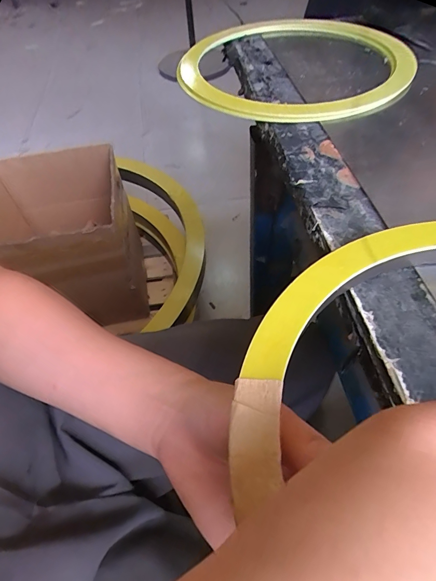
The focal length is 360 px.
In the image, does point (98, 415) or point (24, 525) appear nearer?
point (98, 415)

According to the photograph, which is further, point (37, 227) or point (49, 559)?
point (37, 227)

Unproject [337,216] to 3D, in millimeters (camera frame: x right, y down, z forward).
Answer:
(75, -47, 224)

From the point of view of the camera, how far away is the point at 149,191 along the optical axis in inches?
43.51

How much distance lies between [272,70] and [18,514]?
438 millimetres

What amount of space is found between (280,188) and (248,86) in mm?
143

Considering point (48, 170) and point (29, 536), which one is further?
point (48, 170)

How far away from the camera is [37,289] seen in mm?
287

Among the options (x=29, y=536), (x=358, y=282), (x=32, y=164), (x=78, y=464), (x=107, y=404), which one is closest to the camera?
(x=358, y=282)

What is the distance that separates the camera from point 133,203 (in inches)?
41.10

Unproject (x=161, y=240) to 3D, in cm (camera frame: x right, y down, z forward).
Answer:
(-16.4, -14.5, 103.7)

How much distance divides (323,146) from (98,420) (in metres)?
0.253

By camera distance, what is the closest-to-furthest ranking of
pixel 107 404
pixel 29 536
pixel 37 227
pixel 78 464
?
pixel 107 404 < pixel 29 536 < pixel 78 464 < pixel 37 227

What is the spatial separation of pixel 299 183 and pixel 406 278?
9.7 cm

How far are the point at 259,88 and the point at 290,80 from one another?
3.3cm

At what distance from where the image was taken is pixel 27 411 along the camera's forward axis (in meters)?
0.300

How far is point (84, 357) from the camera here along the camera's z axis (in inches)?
9.49

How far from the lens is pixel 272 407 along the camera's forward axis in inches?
5.44

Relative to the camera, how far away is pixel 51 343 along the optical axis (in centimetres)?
25.0

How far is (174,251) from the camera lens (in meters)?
0.954

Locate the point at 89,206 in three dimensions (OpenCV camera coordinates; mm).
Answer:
(-322, -210, 892)

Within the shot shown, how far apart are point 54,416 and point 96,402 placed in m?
0.123

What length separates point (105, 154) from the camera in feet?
2.666
